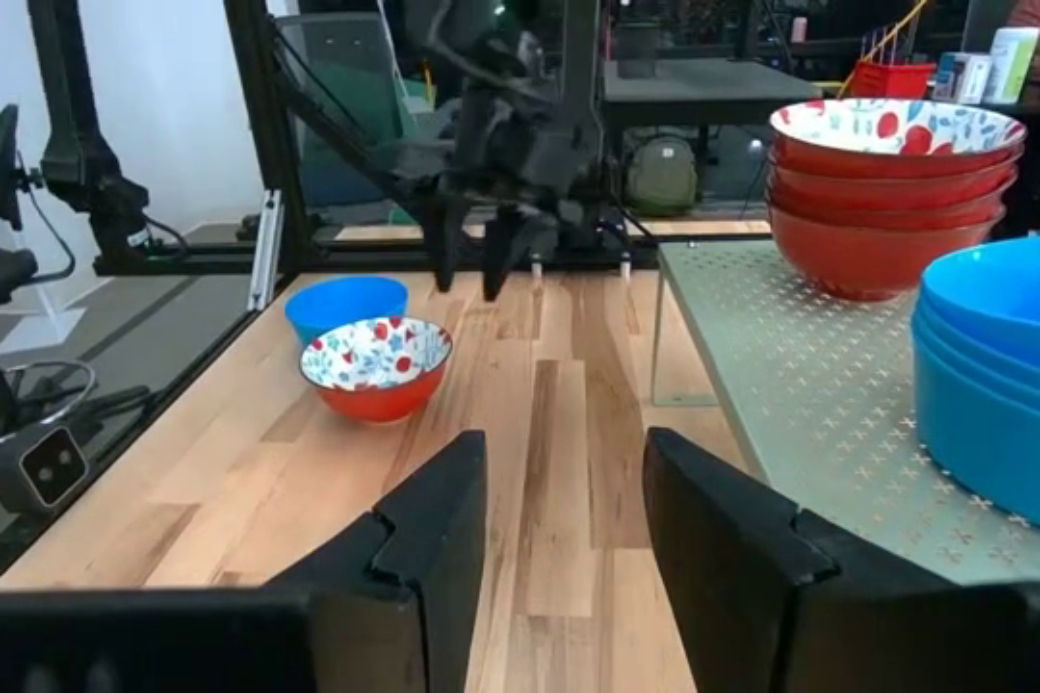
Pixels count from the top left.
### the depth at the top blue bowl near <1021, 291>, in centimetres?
23.6 cm

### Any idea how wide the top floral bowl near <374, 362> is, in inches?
4.5 in

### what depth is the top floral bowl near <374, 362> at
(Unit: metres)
0.548 m

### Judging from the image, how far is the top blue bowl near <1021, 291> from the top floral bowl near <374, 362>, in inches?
17.5 in

